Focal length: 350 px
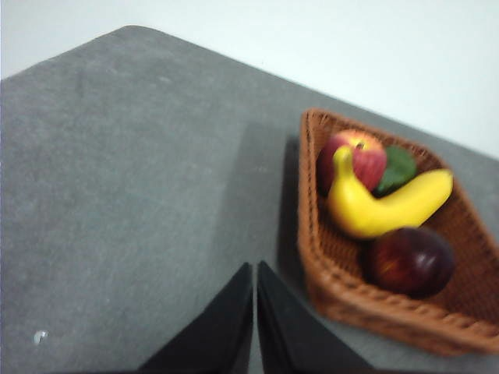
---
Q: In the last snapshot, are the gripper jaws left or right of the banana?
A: Left.
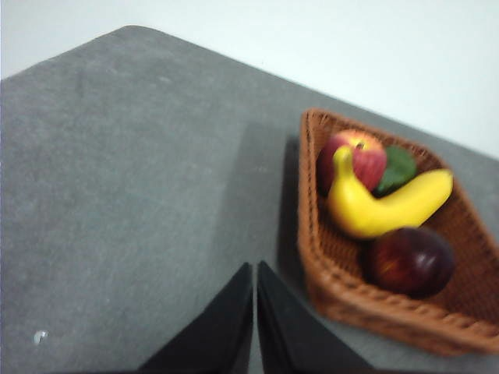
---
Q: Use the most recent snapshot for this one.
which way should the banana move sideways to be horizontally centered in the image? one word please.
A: Left.
